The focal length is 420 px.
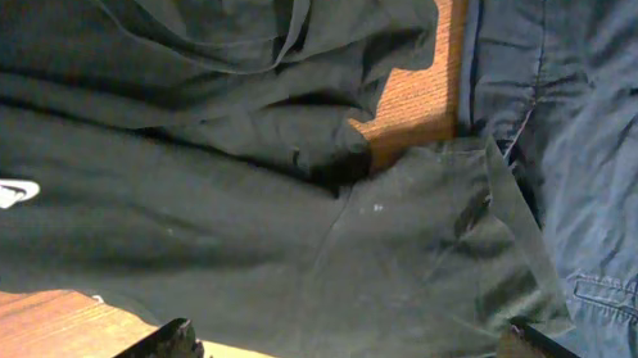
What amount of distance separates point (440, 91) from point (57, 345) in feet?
1.11

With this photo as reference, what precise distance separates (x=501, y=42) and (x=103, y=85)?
264 mm

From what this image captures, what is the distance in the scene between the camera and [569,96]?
9.29 inches

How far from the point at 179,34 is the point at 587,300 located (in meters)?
0.32

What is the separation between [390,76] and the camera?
0.28 metres

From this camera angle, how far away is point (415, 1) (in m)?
0.26

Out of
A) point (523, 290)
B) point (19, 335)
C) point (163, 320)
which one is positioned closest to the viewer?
point (523, 290)

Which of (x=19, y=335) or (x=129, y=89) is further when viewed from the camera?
(x=19, y=335)

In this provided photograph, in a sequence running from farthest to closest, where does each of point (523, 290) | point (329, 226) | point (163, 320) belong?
point (163, 320)
point (329, 226)
point (523, 290)

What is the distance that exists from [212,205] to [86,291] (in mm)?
115

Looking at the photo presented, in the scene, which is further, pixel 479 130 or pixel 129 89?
pixel 129 89

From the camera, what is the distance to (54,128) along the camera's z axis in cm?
29.4

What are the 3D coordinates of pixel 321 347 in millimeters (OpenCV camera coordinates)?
(2, 118, 290)

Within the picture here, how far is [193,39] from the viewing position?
28.3cm

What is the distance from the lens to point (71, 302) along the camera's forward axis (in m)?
0.32

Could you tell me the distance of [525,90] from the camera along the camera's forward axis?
0.24m

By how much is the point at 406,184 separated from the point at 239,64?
0.446 ft

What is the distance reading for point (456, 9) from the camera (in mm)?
267

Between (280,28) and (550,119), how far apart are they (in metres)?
0.18

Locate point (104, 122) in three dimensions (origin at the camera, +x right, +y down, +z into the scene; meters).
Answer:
(-0.145, -0.038, 0.294)

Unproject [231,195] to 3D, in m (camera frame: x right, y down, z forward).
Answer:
(-0.059, 0.012, 0.289)

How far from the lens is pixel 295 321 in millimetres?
291

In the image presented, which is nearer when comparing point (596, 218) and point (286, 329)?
point (596, 218)
